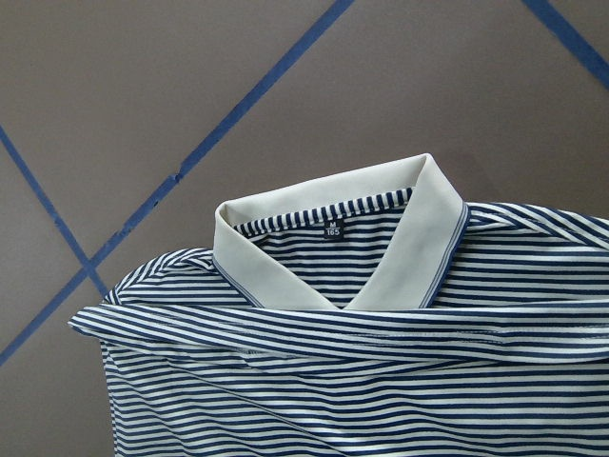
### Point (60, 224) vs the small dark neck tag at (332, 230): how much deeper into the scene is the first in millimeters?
roughly 104 millimetres

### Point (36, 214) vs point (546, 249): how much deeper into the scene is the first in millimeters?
roughly 160 millimetres

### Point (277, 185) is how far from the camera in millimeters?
roughly 327 millimetres

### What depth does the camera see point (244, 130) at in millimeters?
roughly 336 millimetres

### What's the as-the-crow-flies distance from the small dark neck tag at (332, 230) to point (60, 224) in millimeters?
roughly 265 millimetres

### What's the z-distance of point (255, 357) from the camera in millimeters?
roughly 292 millimetres

